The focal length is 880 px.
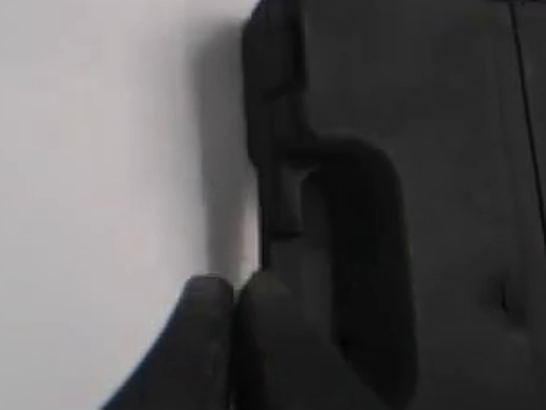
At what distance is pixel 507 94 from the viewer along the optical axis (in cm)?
38.6

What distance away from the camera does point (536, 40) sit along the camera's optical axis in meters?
0.399

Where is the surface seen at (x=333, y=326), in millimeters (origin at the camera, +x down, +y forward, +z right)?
(49, 366, 24)

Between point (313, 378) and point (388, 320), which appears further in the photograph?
point (388, 320)

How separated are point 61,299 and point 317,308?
0.336 ft

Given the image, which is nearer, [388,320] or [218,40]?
[388,320]

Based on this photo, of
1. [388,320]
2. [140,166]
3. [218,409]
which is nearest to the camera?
[218,409]

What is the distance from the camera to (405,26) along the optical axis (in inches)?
14.71

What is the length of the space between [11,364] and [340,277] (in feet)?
0.443

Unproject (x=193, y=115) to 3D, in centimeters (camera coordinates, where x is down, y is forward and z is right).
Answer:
(-4.0, 39.3, -3.6)

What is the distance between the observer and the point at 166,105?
1.279 ft

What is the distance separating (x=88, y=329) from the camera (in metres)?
0.356

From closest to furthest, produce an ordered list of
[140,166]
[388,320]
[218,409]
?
1. [218,409]
2. [388,320]
3. [140,166]

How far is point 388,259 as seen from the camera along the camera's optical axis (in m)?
0.350

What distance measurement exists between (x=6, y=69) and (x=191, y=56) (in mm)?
83

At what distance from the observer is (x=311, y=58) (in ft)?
1.163

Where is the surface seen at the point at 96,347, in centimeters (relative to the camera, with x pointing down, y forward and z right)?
(5.7, 35.5, -7.1)

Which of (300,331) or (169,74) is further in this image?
(169,74)

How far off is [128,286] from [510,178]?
0.542 ft

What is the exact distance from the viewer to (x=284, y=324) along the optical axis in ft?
0.336

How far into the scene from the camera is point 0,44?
0.369 meters

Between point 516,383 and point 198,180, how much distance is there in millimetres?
153

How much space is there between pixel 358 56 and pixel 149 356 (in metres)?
0.285
